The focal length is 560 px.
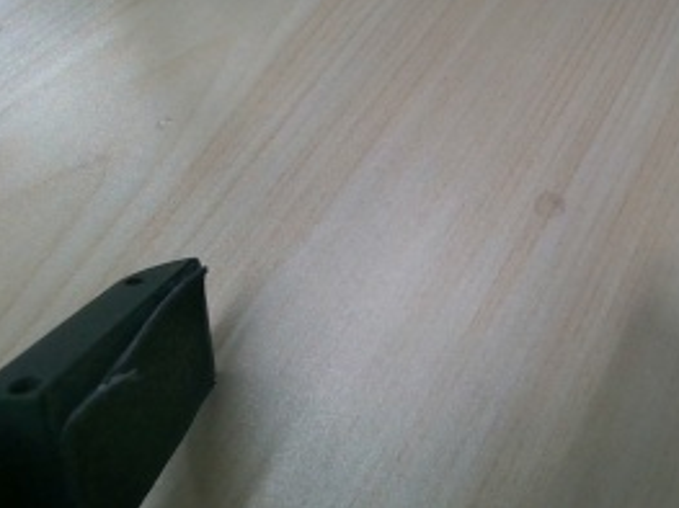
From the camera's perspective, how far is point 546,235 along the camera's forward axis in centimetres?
10.9

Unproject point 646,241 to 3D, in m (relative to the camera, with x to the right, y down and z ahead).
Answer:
(0.062, -0.003, 0.106)

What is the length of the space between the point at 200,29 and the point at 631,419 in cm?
12.9

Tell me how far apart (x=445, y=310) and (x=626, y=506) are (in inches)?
1.75

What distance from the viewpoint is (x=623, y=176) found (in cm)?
11.3

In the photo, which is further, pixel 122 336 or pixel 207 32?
pixel 207 32

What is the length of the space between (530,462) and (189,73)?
0.367 ft

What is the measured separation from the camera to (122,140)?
0.129 metres

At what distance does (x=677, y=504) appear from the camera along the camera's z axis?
8.5 centimetres

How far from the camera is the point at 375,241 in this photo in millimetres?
112

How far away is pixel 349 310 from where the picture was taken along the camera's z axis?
106 mm

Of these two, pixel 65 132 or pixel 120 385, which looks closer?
pixel 120 385

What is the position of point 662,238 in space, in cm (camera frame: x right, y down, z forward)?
(6.5, -0.3, 10.5)

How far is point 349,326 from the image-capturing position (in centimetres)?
10.5

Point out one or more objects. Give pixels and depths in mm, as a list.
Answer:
- wooden table (447, 130): 122 mm

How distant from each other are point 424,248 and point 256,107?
0.170ft

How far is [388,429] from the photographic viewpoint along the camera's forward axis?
9.6 centimetres

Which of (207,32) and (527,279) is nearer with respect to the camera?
(527,279)
